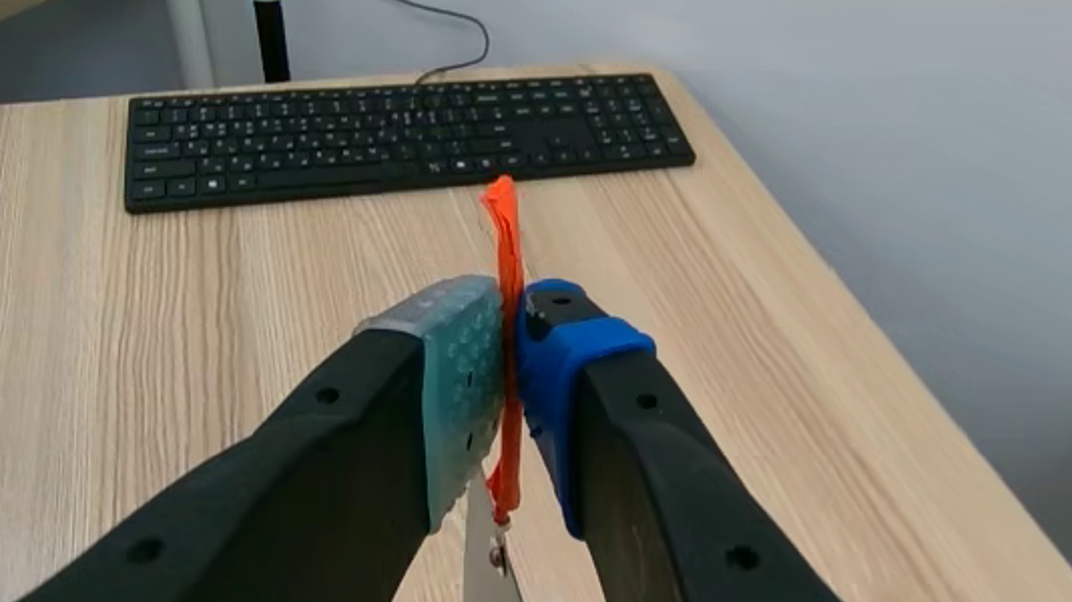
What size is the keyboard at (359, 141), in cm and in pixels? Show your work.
Actual size ≈ 41.6 cm
Opposite edges: (126, 156), (675, 122)
Size in pixels = √((675 − 126)² + (156 − 122)²) = 550 px
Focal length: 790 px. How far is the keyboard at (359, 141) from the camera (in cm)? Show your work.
Distance from the camera = focal length × actual size / size in pixels = 790 × 41.6 / 550 = 59.8 cm
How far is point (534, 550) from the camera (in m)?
0.398
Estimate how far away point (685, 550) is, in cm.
6.7
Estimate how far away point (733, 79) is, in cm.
74.0
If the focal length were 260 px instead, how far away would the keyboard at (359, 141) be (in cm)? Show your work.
Distance from the camera = focal length × actual size / size in pixels = 260 × 41.6 / 550 = 19.7 cm
